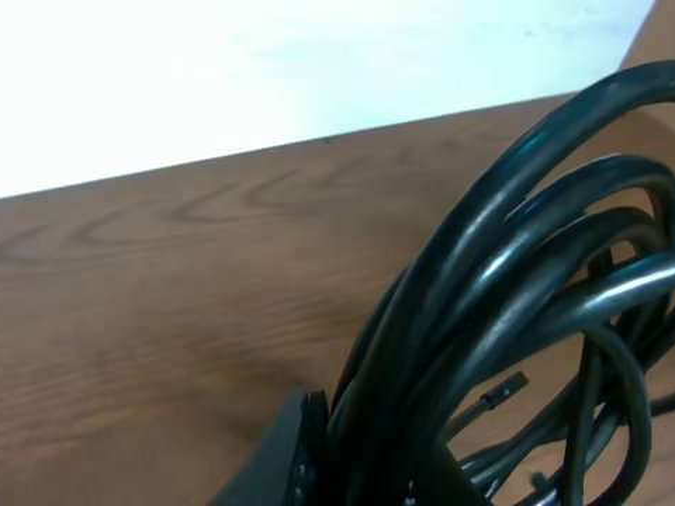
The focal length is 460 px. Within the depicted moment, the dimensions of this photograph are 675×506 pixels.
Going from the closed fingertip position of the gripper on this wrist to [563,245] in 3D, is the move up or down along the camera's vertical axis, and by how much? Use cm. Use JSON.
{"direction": "up", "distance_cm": 3.5}

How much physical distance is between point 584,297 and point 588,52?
37.38 inches

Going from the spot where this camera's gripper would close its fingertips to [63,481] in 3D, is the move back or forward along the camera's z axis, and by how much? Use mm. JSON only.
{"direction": "forward", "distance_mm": 272}

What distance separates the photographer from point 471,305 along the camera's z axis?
0.07 meters

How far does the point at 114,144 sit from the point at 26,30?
0.15 m

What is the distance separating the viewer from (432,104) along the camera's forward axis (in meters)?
0.76

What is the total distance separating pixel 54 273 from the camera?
0.50 metres

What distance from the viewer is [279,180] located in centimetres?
63.6

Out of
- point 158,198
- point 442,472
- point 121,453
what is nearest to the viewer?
point 442,472

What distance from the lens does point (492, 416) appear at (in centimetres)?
42.7

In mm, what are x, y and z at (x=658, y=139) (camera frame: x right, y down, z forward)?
(583, -205, 800)

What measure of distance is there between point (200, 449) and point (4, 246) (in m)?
0.34

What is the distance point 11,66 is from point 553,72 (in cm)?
83.0

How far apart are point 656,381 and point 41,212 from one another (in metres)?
0.72

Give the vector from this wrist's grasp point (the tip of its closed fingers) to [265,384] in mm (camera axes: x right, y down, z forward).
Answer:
(-71, 90, 339)

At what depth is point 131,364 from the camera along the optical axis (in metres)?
0.44

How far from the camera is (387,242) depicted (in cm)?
57.2

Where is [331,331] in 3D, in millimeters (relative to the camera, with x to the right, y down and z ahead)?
(-6, 82, 479)

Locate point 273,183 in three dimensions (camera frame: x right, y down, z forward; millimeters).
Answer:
(-87, -95, 631)

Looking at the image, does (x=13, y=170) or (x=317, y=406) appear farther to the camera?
(x=13, y=170)

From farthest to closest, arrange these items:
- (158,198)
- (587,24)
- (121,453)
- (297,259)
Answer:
1. (587,24)
2. (158,198)
3. (297,259)
4. (121,453)

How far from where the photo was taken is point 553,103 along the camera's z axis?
0.85 meters

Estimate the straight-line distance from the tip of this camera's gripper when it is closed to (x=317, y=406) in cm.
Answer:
1.0

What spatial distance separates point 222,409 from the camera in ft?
1.36

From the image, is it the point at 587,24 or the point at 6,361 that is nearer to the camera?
the point at 6,361

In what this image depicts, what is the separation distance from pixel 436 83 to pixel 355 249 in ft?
1.15
